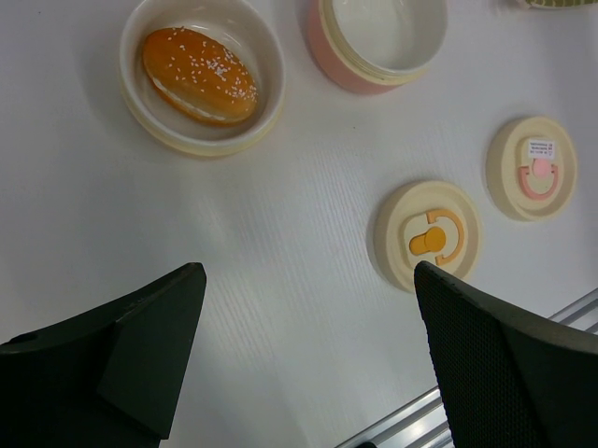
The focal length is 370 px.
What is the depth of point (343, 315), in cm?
34.3
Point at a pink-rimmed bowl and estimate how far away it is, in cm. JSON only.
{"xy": [372, 46], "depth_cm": 34.0}
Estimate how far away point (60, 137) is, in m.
0.262
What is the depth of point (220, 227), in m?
0.302
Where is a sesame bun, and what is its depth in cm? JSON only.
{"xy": [193, 72], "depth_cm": 23.5}
